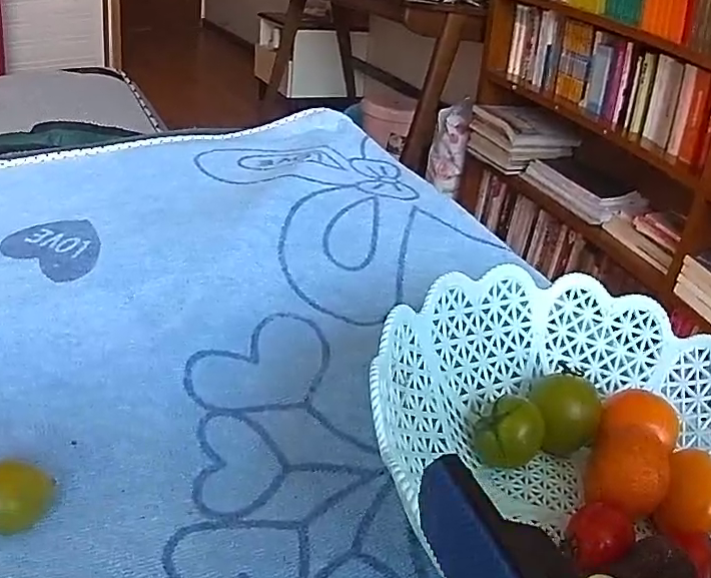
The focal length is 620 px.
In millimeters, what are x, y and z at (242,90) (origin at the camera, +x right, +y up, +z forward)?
(-587, 1095, 3240)

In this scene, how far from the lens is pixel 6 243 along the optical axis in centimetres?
33.7

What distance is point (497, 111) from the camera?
1707 mm

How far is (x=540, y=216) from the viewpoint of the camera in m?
1.723

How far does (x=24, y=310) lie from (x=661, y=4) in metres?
1.499

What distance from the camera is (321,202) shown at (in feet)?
1.375

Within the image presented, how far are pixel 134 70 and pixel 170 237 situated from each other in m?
3.540

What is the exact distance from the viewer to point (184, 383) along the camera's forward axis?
10.51 inches

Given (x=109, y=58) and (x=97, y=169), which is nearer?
(x=97, y=169)

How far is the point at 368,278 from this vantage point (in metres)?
0.359

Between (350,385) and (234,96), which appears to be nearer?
(350,385)

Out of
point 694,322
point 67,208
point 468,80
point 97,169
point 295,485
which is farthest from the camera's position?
point 468,80

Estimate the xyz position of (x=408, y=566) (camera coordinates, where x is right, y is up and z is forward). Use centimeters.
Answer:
(2.3, -9.8, 20.6)

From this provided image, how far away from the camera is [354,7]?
1886 mm

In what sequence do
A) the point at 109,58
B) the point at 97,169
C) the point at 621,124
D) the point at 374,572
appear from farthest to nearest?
the point at 109,58 → the point at 621,124 → the point at 97,169 → the point at 374,572

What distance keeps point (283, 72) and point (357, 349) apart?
2.633 m

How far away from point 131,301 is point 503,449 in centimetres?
19.9

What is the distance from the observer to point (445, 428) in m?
0.245

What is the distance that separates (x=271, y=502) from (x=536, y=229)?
5.381ft

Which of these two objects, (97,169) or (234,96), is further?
(234,96)

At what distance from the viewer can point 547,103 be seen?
1565mm

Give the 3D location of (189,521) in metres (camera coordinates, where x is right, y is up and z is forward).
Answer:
(-0.058, -0.085, 0.208)

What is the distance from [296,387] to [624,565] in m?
0.162
